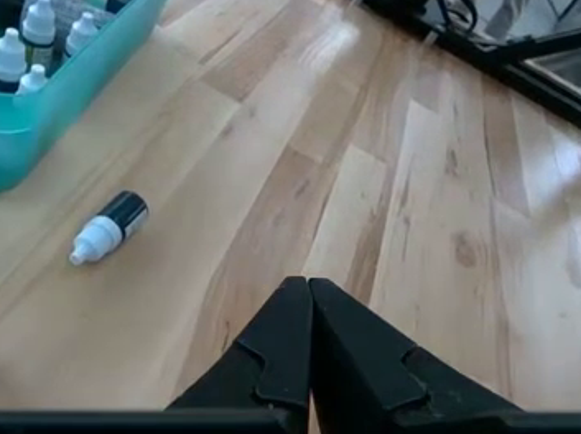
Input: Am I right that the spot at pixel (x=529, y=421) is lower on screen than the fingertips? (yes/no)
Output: yes
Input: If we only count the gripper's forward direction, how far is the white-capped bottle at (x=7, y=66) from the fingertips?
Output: 0.193 m
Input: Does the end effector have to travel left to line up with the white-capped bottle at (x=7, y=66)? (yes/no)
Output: yes
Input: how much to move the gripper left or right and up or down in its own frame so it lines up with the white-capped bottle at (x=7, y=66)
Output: 0.148 m to the left, 0.033 m up
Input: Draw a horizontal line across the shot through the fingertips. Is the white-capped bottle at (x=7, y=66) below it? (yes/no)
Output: no
